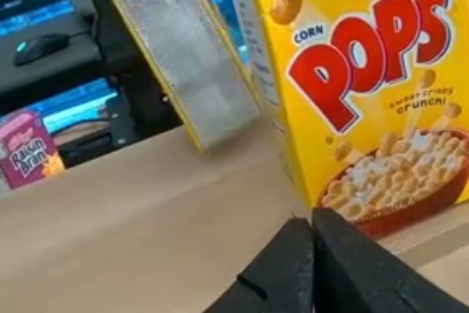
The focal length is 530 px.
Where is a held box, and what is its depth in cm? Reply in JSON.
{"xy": [166, 33], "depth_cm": 26.3}
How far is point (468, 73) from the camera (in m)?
0.191
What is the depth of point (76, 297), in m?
0.228
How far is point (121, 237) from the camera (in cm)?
26.2
